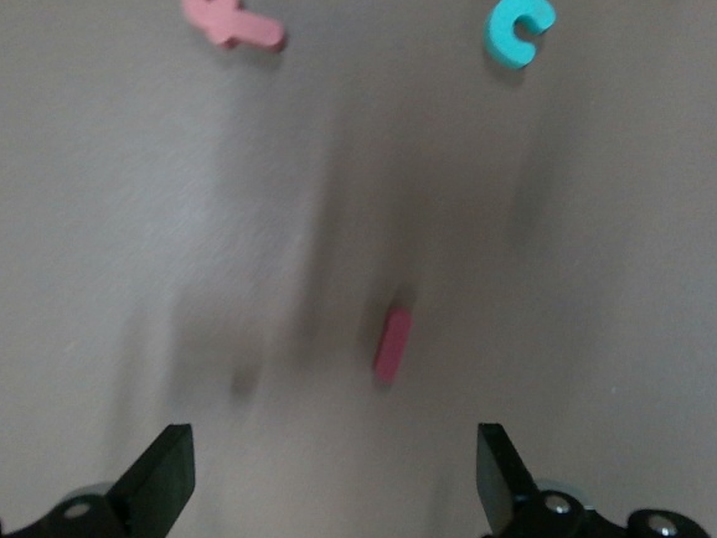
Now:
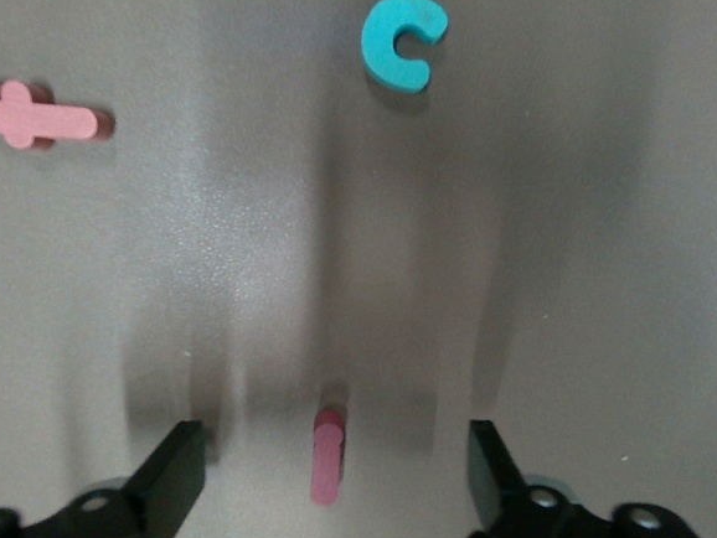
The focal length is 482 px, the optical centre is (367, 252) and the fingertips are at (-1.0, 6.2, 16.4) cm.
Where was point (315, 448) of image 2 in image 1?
[384, 335]
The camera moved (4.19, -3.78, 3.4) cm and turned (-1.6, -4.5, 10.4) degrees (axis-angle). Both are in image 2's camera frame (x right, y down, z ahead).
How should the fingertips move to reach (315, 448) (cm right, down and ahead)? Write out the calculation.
Same point in image 1: (384, 335)
Lens distortion: small
Without the rotation = (384, 335) rotated by (1.6, 4.5, -10.4) degrees = (435, 314)
Shift in y = 314 − 448 = -134 px
Pixels from centre = 314 − 252 = 62 px
Depth = (focal length × move down − pixels from centre × move ahead) ÷ shift = (482 × (-3.78) − 62 × 3.4) ÷ (-134) = (-1821.96 − 210.8) ÷ (-134) = -2032.76 ÷ (-134) = 15.2 cm
Right of the camera = (x − centre x) × depth ÷ focal length = (315 − 367) × 15.2 ÷ 482 = -1.6 cm
Down from the camera = (y − centre y) × depth ÷ focal length = (448 − 252) × 15.2 ÷ 482 = 6.2 cm
Offset = (right, down, depth) − fingertips = (-1.6, 6.2, 15.2) − (-1.0, 6.2, 16.4) = (-0.6, 0.0, -1.2) cm
Between the fingers? yes
